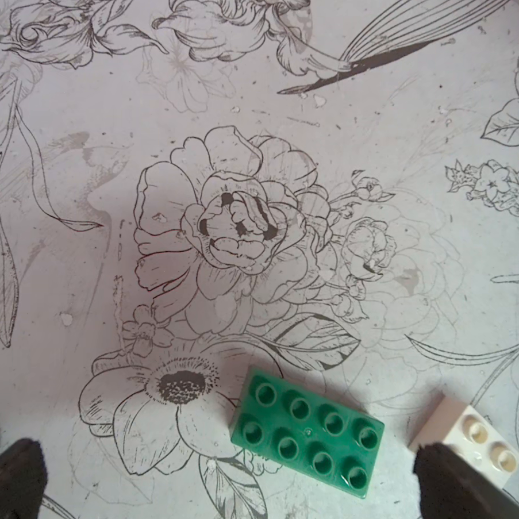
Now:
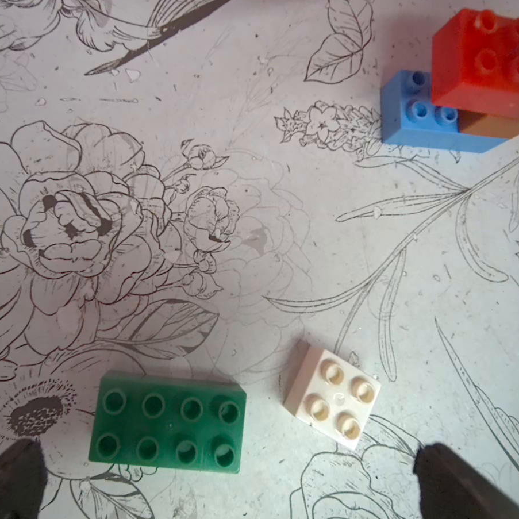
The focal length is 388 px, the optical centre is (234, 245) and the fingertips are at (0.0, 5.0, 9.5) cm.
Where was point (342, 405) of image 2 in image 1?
[478, 465]
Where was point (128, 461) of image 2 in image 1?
[264, 454]
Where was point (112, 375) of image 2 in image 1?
[256, 369]
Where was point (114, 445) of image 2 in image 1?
[259, 434]
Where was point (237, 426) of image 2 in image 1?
[372, 453]
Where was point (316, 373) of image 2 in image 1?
[458, 425]
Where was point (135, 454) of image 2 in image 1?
[275, 450]
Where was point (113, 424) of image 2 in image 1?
[261, 415]
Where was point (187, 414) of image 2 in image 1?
[329, 427]
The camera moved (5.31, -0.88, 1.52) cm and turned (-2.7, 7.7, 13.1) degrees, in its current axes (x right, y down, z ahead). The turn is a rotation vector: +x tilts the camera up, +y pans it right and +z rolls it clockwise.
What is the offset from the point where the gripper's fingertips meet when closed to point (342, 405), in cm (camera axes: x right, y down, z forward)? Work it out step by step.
Match in image 1: (478, 465)
Lens distortion: small
Corrected for the turn = (478, 465) rotated by (2.7, -7.7, -13.1) degrees = (443, 377)
Disparity in x = 443 - 342 = 101 px
Pixels from centre = 443 - 234 = 209 px
Depth = (focal length * move right - pixels from centre * move ahead) / disparity = (388 * 5.31 - 209 * 1.52) / 101 = (2060.28 - 317.68) / 101 = 1742.6 / 101 = 17.3 cm
Right of the camera ≈ 4.8 cm
Down from the camera ≈ 6.6 cm
Offset = (right, down, depth) - fingertips = (4.8, 6.6, 17.3) - (0.0, 5.0, 9.5) = (4.8, 1.6, 7.8) cm
Between the fingers? no
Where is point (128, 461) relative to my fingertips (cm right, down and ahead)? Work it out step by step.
Match in image 1: (264, 454)
Lens distortion: small
Corrected for the turn = (264, 454) rotated by (2.7, -7.7, -13.1) degrees = (255, 423)
Disparity in x = 255 - 128 = 127 px
Pixels from centre = 255 - 234 = 21 px
Depth = (focal length * move right - pixels from centre * move ahead) / disparity = (388 * 5.31 - 21 * 1.52) / 127 = (2060.28 - 31.92) / 127 = 2028.36 / 127 = 16.0 cm
Right of the camera ≈ -4.3 cm
Down from the camera ≈ 8.4 cm
Offset = (right, down, depth) - fingertips = (-4.3, 8.4, 16.0) - (0.0, 5.0, 9.5) = (-4.3, 3.4, 6.5) cm
Between the fingers? no
